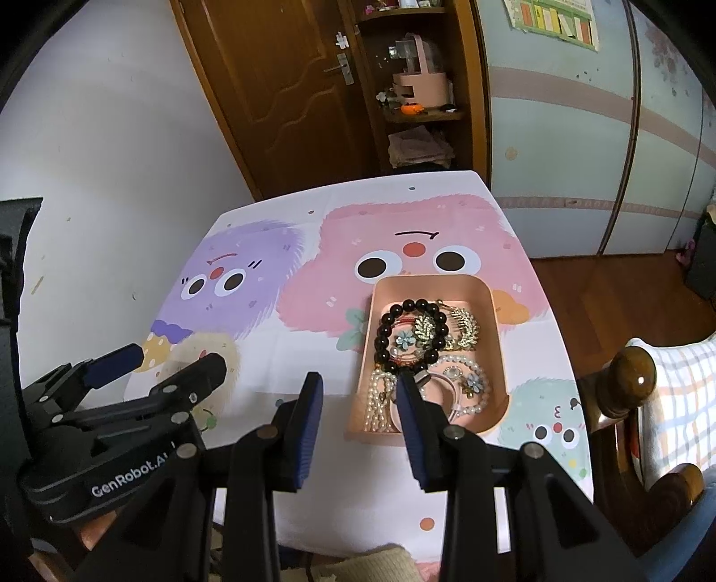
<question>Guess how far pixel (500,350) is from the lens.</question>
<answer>8.8 inches</answer>
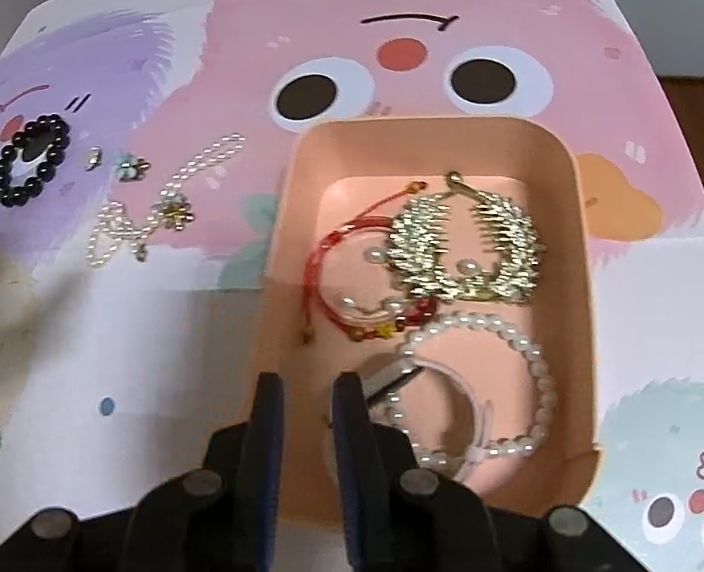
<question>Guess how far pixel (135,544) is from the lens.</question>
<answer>2.4 inches</answer>
